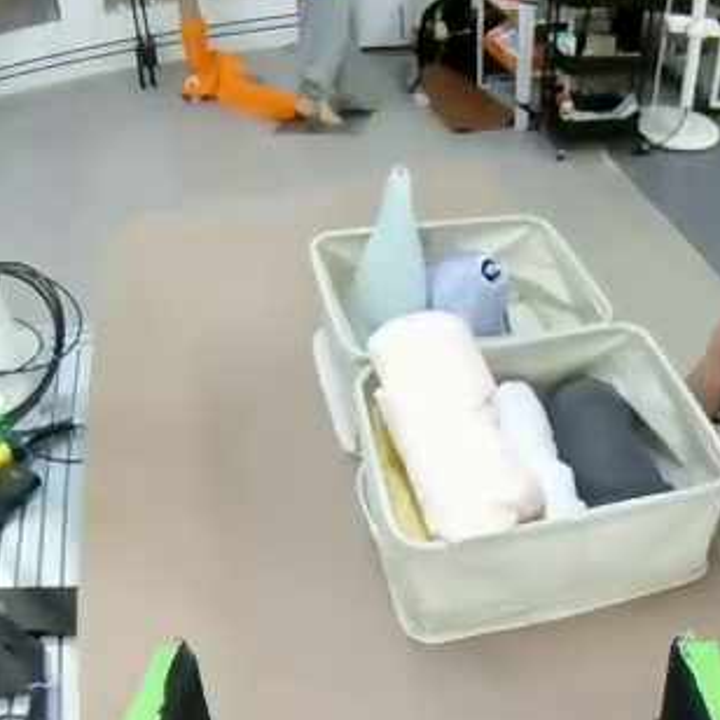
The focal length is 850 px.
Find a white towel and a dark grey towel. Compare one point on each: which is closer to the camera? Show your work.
White towel: at (435, 398), depth ≈ 66.6 cm
Dark grey towel: at (597, 428), depth ≈ 77.4 cm
Compare the depths: 66.6 < 77.4
Answer: white towel
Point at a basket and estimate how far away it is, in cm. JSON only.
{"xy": [545, 569], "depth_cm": 65.1}
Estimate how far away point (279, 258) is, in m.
1.127
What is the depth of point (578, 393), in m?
0.808
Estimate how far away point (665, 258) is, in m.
2.724
